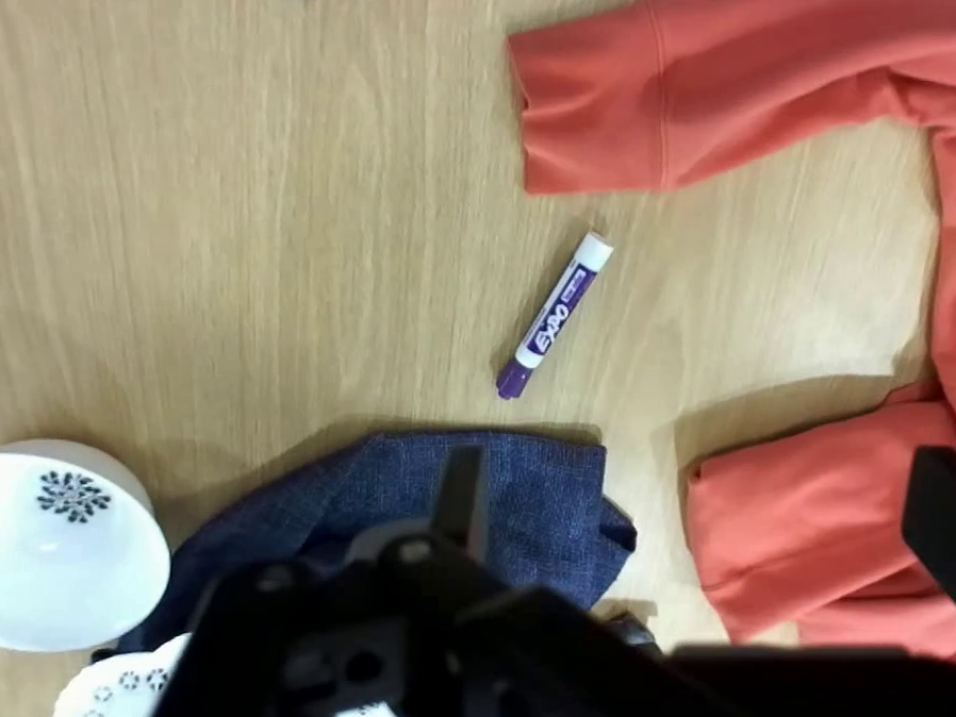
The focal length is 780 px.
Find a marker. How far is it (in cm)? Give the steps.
Pixel: (595, 251)
Edges: (500, 397), (601, 239)
Span in pixels = √((601 − 500)² + (397 − 239)²) = 188 px
Real span ≈ 11.7 cm
Distance = focal length × real span ÷ span in pixels = 780 × 11.7 ÷ 188 = 48.5 cm
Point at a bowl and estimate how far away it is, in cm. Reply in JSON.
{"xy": [22, 546], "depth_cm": 50.4}
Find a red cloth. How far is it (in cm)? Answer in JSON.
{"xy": [675, 86], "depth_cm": 41.6}
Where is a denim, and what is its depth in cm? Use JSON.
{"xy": [562, 535], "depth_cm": 55.6}
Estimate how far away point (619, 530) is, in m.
0.582
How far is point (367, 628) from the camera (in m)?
0.112
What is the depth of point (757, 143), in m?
0.439
